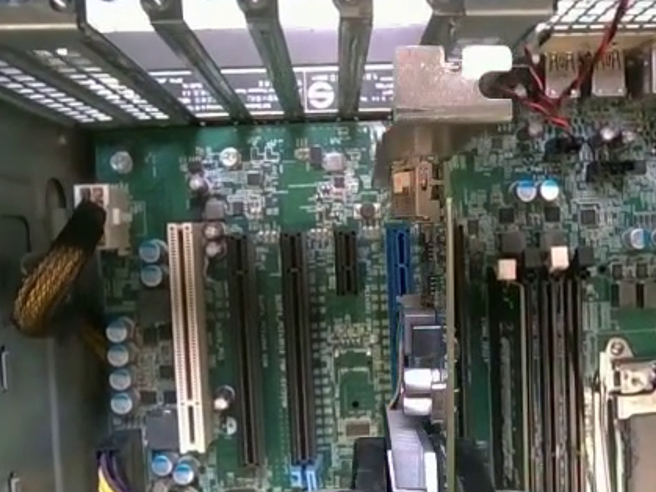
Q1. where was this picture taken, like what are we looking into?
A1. inside an open desktop computer case

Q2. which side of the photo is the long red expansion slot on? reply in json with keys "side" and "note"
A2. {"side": null, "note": "there's no long red slot; the long slots are white, black and blue, and the white one is left of center"}

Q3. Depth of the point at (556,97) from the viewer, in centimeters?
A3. 22.7 centimeters

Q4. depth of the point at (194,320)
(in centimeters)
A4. 22.9 centimeters

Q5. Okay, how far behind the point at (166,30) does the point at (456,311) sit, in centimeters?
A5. 10.0 centimeters

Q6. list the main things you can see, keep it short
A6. green circuit board, expansion slots, memory slots, capacitors, cables, metal bracket, metal case

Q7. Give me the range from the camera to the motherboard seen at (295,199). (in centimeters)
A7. 24.2 centimeters

